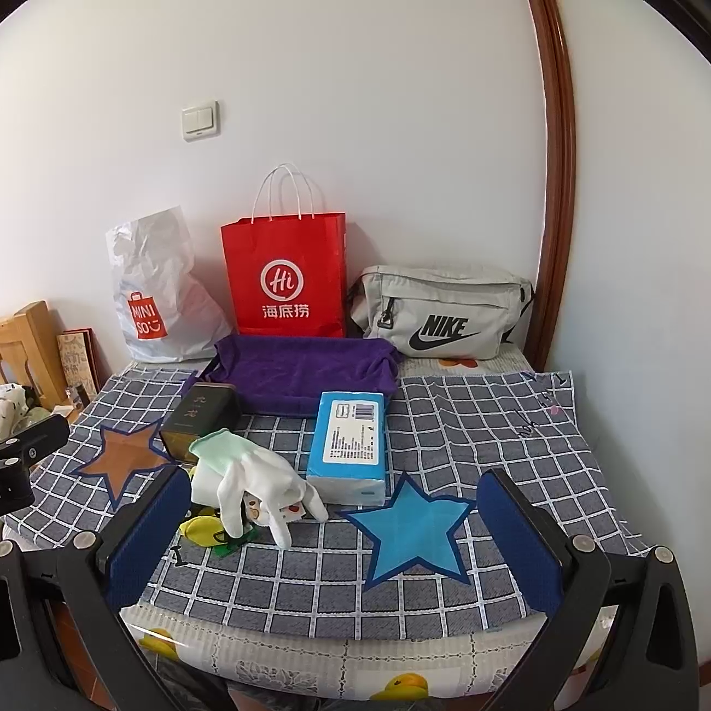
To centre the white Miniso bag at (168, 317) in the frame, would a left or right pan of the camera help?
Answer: left
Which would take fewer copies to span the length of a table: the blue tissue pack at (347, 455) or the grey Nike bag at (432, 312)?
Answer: the grey Nike bag
